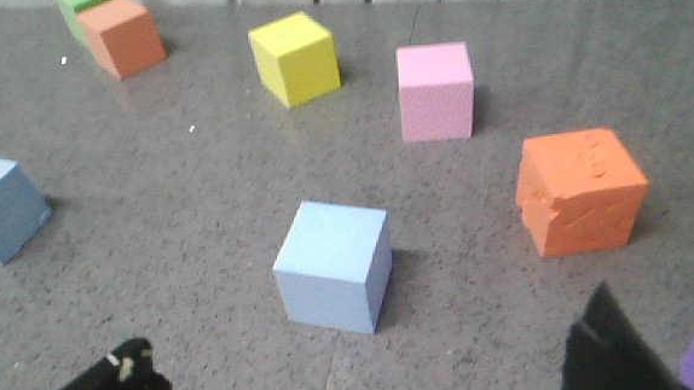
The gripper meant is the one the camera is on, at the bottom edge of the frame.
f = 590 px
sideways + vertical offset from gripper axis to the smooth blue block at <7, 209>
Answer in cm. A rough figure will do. The in-plane displacement from the gripper axis to the smooth blue block at <7, 209> amounts to 27 centimetres to the left and 9 centimetres down.
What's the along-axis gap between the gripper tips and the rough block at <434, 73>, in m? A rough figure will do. 0.40 metres more.
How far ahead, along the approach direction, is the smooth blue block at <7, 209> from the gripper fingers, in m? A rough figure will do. Approximately 0.34 metres.
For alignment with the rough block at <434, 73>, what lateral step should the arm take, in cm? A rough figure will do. 6 centimetres to the right to line up with the rough block at <434, 73>.
